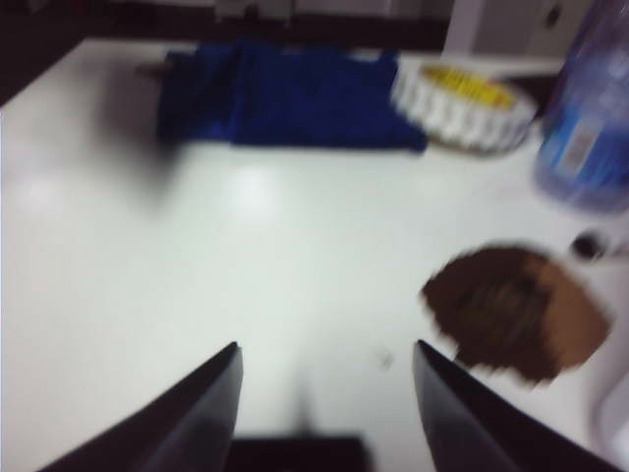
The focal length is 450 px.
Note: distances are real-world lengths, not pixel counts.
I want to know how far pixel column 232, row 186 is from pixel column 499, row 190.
187 mm
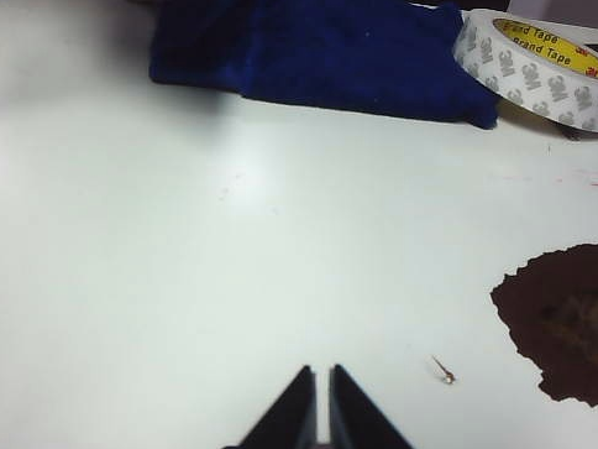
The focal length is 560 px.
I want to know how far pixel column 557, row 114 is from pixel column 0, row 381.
298 mm
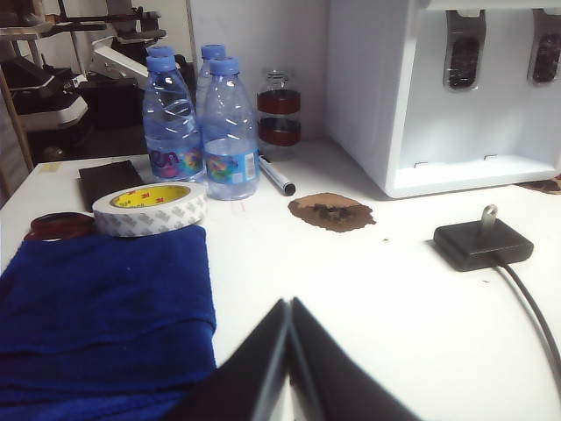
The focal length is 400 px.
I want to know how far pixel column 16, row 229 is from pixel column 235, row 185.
238 mm
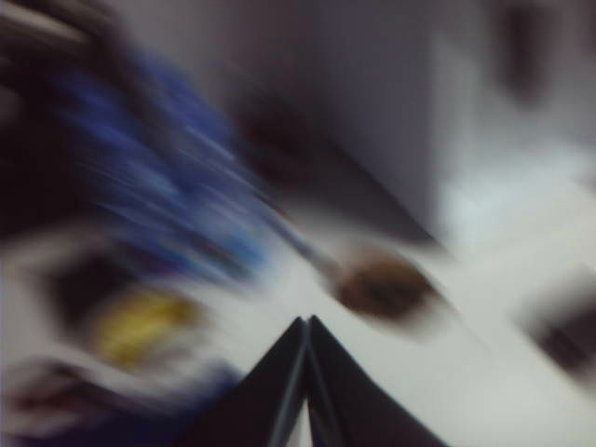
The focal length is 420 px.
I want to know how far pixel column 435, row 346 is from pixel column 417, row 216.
140 mm
